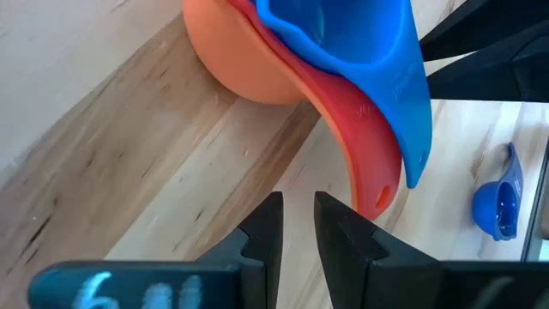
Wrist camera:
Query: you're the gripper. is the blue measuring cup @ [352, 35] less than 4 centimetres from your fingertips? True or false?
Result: false
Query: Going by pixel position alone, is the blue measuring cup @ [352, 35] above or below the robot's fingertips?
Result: above
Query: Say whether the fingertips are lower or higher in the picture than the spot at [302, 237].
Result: higher
